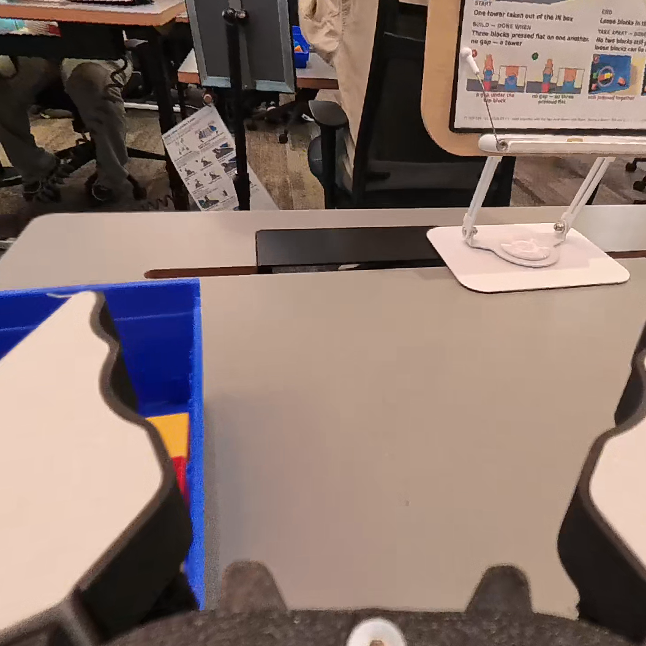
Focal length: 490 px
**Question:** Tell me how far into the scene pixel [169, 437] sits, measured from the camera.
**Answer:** ~12.9 inches

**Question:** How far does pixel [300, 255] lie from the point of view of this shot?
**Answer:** ~23.6 inches

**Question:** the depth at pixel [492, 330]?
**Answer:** ~18.8 inches

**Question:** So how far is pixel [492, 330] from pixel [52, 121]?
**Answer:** ~161.3 inches

